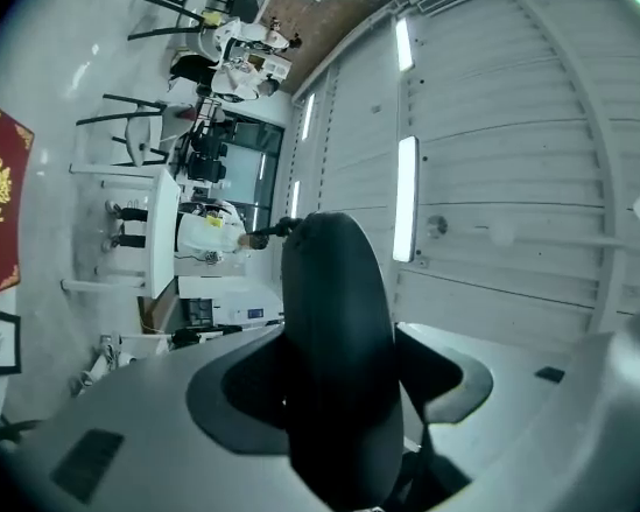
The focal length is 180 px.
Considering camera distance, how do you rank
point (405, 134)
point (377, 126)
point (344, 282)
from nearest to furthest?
1. point (344, 282)
2. point (405, 134)
3. point (377, 126)

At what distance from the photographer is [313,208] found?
11.238ft

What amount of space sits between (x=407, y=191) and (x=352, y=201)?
1.259m

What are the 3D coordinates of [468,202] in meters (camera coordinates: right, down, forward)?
(1.340, -0.473, 1.227)

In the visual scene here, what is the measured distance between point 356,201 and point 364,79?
237.9 cm

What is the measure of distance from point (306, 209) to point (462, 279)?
2952 millimetres

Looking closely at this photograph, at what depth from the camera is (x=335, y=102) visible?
2984 mm

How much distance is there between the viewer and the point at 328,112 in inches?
122.41

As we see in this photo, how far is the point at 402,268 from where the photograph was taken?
1.867 meters

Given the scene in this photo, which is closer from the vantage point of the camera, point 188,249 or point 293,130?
point 188,249

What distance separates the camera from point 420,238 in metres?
1.671

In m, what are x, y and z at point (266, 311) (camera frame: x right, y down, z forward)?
(-1.644, 1.712, 5.261)

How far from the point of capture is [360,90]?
231.8cm

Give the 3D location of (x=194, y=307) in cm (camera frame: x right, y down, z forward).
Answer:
(-319.7, 133.2, 400.6)

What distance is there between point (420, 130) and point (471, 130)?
2.017 ft

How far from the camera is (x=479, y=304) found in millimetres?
1167

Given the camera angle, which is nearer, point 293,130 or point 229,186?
point 229,186

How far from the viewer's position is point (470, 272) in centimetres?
124.4

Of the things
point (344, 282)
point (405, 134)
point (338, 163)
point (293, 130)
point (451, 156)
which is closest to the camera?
point (344, 282)

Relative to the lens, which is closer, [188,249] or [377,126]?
[188,249]

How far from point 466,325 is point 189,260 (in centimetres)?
498.8

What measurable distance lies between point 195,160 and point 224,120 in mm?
1705

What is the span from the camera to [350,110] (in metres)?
2.578
